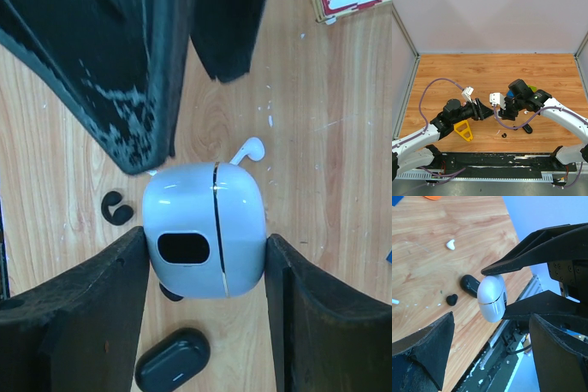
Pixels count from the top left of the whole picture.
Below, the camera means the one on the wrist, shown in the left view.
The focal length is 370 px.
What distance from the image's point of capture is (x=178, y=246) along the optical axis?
5.10 inches

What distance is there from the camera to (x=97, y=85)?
0.074m

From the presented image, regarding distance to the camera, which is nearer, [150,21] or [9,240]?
[150,21]

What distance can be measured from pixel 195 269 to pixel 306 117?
0.666 ft

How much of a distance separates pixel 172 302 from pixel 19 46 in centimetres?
26.5

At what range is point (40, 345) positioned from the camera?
60mm

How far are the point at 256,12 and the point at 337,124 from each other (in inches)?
7.81

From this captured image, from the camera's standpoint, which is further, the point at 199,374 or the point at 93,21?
the point at 199,374

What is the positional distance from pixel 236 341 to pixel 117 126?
0.282m

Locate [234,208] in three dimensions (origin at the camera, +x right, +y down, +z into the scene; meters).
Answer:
(0.013, 0.004, 0.123)

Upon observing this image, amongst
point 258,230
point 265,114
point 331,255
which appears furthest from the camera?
point 331,255

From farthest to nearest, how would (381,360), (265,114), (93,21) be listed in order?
1. (265,114)
2. (93,21)
3. (381,360)

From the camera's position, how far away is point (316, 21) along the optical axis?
0.279m

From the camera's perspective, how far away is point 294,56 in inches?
11.14

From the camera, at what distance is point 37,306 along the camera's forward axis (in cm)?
7.9

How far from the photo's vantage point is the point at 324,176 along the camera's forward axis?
0.298m

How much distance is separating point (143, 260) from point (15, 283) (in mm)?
217

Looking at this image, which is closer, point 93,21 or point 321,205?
point 93,21

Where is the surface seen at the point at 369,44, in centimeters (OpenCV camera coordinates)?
(13.9, -12.2, 28.3)

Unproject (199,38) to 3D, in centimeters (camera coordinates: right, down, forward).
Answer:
(0.2, -5.7, 13.3)

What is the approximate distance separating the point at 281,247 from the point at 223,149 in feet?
0.591

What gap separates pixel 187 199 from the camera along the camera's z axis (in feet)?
0.406

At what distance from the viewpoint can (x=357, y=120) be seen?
0.292 meters
